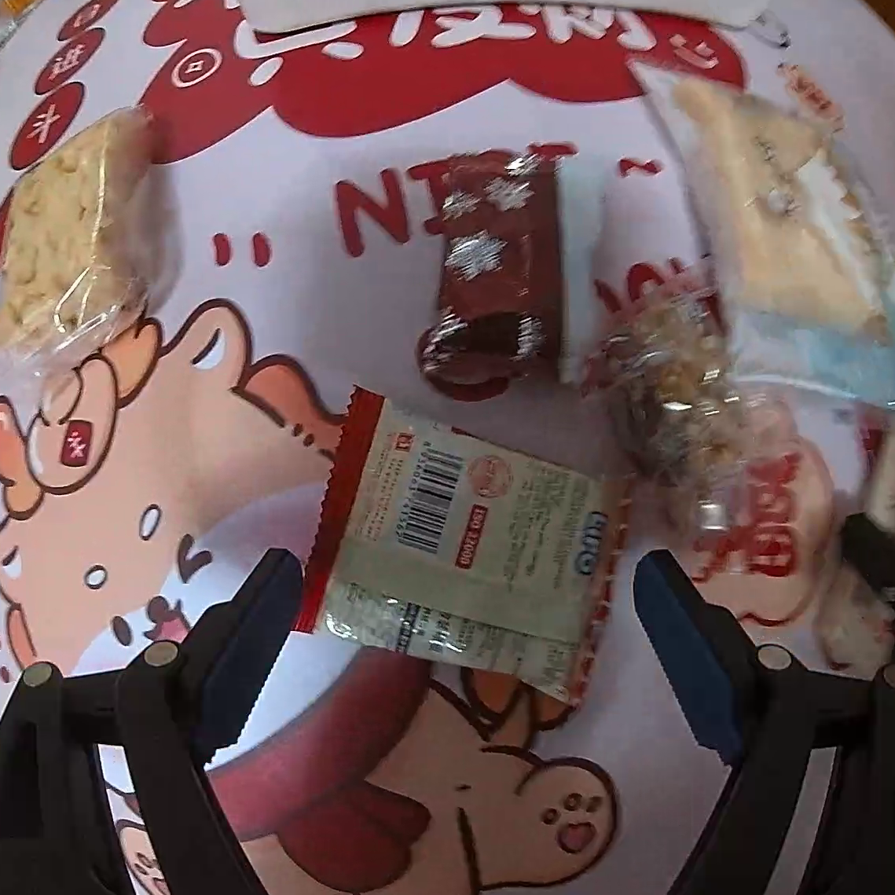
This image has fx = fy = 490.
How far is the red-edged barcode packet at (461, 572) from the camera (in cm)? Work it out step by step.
Real size ≈ 6.0 cm
Edges: (438, 661), (496, 445)
Size in the image = √((496 - 438)² + (661 - 445)²) = 224 px
Distance = focal length · real size / size in the image = 490 · 6.0 / 224 = 13.1 cm
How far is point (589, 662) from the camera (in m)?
0.119
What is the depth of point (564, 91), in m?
0.166
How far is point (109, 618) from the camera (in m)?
0.123
